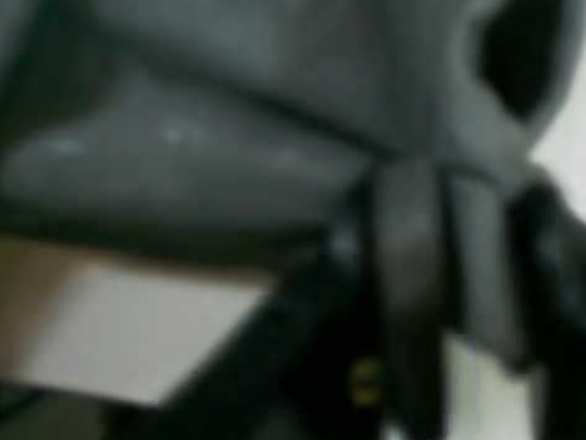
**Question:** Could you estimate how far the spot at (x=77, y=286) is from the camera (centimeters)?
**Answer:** approximately 13.3 centimeters

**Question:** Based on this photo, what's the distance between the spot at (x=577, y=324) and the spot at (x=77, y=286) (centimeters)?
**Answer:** approximately 9.0 centimeters

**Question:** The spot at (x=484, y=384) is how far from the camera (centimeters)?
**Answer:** approximately 12.3 centimeters

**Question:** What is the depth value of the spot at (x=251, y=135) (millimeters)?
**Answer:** approximately 122 millimeters

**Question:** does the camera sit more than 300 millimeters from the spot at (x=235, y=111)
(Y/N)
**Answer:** N

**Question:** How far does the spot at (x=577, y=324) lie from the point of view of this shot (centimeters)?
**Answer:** approximately 7.7 centimeters

